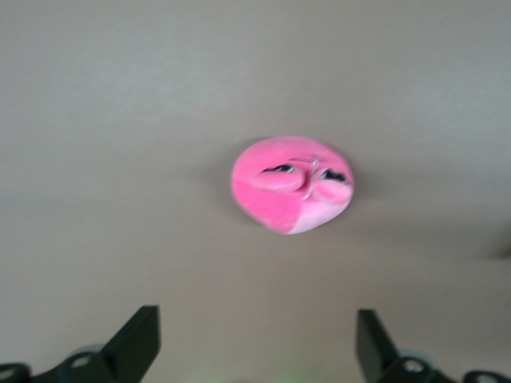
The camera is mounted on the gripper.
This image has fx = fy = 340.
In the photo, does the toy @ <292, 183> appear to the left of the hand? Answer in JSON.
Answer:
{"estimate": false}
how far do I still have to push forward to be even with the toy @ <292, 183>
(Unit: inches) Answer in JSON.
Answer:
{"estimate_in": 9.6}
